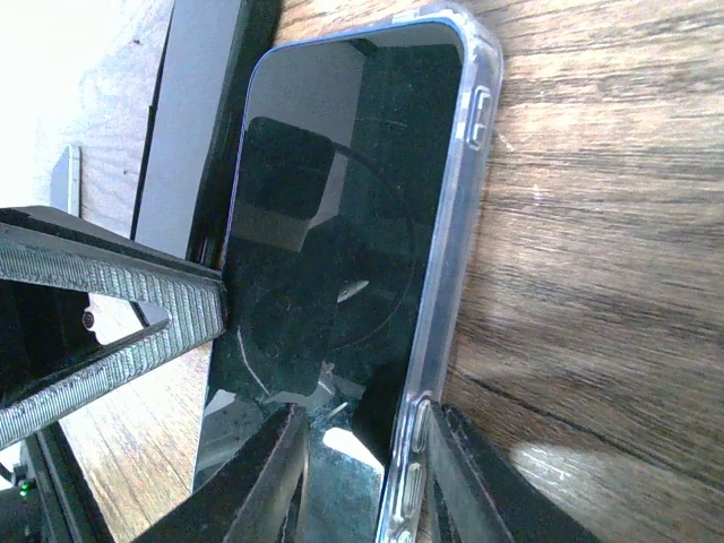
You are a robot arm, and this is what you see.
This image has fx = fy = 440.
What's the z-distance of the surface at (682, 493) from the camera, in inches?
About 2.6 inches.

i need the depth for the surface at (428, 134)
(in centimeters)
9.0 centimeters, roughly.

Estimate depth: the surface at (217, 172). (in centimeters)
15.9 centimeters, roughly.

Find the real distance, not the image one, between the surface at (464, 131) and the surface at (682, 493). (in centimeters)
Close to 7.0 centimeters.

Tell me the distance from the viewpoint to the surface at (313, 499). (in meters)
About 0.108 meters from the camera.

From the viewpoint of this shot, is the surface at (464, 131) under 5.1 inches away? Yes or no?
Yes.

